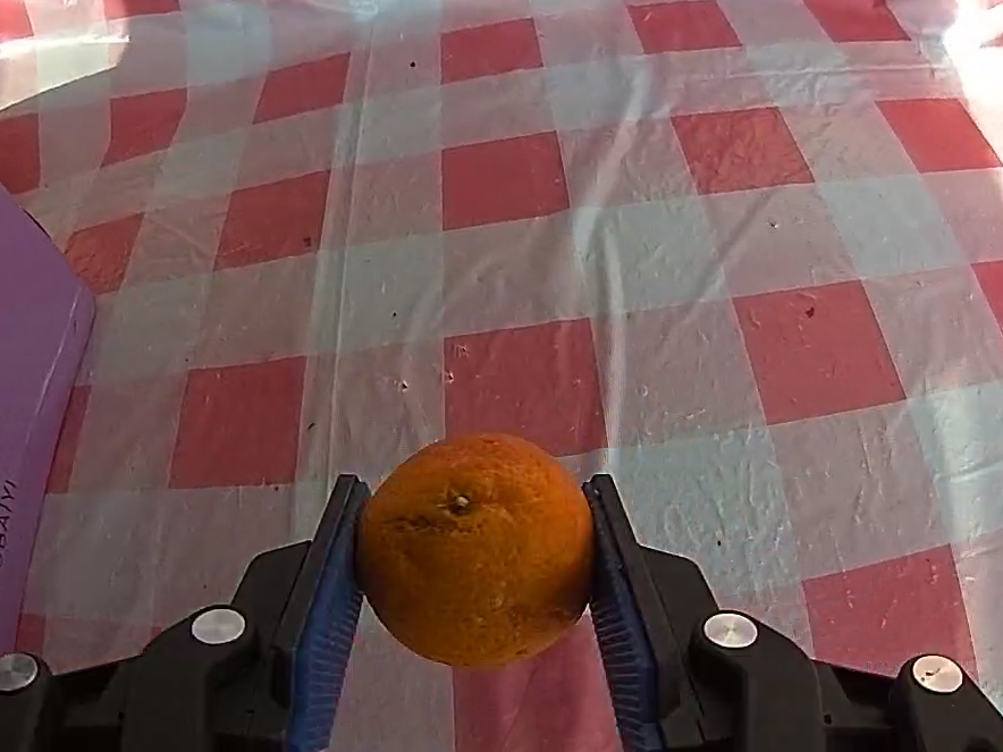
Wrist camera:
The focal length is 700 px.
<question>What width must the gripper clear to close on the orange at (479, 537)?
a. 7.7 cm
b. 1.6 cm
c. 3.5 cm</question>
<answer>c. 3.5 cm</answer>
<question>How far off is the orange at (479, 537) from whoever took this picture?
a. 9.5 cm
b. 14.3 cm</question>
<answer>a. 9.5 cm</answer>
